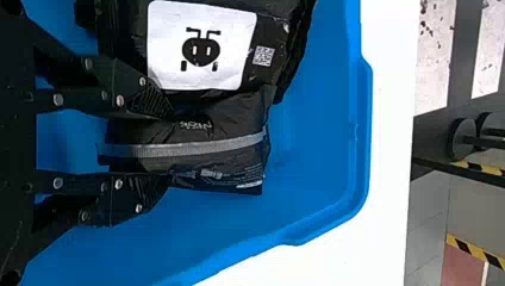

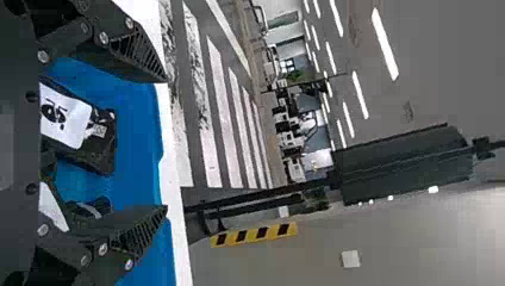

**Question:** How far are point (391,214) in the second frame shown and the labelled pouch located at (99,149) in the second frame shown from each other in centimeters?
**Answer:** 222.2

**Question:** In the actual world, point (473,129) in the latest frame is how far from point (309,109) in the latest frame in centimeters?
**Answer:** 671.9

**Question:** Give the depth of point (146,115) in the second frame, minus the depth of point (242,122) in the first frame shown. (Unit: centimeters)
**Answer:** 19.1

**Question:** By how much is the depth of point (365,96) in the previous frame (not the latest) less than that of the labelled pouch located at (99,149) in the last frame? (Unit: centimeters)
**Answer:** 11.3

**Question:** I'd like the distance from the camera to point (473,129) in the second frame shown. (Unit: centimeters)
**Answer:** 265.6

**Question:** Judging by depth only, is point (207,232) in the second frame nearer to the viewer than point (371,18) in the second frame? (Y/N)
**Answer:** Y

